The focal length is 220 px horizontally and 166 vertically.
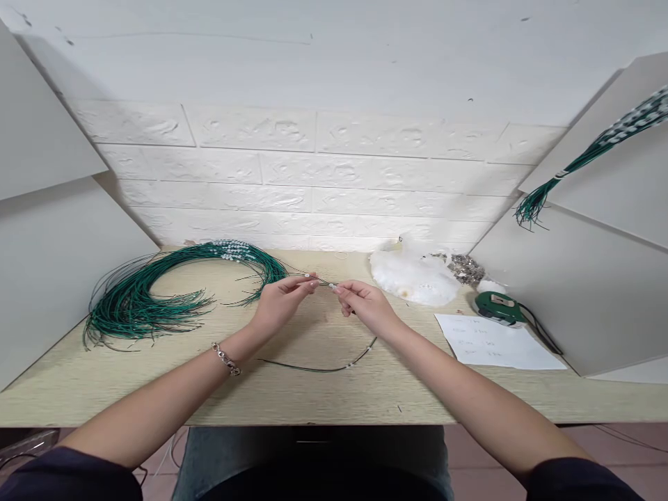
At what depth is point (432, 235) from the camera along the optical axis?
0.55m

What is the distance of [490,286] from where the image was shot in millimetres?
466

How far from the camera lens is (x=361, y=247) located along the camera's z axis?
559 mm

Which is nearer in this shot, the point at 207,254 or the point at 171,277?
the point at 171,277

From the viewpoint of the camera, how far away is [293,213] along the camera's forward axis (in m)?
0.47

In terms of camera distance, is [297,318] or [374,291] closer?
[374,291]

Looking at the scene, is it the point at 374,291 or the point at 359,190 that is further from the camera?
the point at 359,190

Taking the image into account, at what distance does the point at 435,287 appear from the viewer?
1.456 feet

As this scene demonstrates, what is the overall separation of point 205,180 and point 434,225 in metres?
0.49

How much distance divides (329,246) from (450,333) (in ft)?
1.08

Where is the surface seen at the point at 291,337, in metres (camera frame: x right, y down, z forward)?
(-0.065, 0.177, 0.336)

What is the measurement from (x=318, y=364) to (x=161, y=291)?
329mm

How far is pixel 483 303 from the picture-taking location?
42.3 cm

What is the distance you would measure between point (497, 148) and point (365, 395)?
1.750 feet

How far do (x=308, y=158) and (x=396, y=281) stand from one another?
340 mm

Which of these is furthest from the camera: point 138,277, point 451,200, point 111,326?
point 451,200

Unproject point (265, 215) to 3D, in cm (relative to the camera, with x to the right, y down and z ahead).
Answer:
(-14.8, -10.1, 46.9)

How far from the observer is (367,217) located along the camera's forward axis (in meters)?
0.49

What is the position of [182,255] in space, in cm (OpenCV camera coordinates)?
(-32.4, 1.5, 45.3)

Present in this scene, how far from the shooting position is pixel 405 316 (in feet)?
1.32

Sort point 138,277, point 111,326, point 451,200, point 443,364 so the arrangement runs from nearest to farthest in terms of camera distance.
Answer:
point 443,364 < point 111,326 < point 138,277 < point 451,200

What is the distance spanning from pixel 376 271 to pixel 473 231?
0.28 meters

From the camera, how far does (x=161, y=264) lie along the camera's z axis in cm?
43.1
